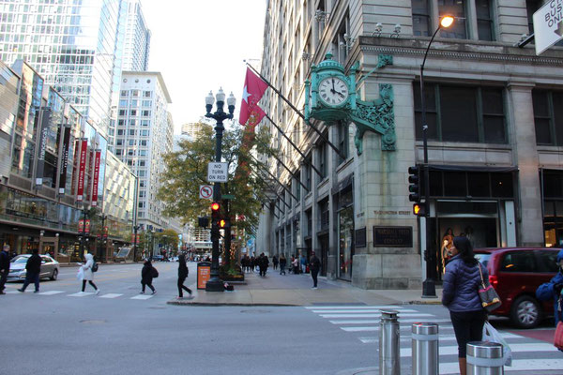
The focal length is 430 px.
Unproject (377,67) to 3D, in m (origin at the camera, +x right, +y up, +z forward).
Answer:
(4.44, 5.57, 19.97)

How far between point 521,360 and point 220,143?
1373cm

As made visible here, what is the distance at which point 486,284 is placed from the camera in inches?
198

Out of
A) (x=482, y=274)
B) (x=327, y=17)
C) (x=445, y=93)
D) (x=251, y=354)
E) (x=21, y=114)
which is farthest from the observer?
(x=21, y=114)

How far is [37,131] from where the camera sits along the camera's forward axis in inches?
2130

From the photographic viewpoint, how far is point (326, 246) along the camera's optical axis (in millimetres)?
29672

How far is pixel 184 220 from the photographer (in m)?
30.9

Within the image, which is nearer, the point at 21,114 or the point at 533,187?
the point at 533,187

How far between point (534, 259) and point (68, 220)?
6862 centimetres

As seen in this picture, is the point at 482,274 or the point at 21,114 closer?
the point at 482,274

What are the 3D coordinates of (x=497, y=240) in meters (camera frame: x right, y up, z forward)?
(10.15, -2.49, 20.30)

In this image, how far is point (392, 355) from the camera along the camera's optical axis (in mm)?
5047

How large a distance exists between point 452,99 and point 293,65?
22.2 m

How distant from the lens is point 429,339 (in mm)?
4574

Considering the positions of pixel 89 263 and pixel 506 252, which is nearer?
pixel 506 252

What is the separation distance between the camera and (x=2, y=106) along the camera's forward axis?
4525 centimetres

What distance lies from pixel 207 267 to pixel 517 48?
18129 mm

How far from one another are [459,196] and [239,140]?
1577 cm

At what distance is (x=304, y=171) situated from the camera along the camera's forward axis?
120 feet

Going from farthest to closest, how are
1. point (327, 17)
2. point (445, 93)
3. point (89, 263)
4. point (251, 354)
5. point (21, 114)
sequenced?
1. point (21, 114)
2. point (327, 17)
3. point (445, 93)
4. point (89, 263)
5. point (251, 354)

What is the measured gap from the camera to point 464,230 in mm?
20312

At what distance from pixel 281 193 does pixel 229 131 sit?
72.1 feet

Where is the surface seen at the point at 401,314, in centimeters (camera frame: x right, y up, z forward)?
(326, -347, 1179)
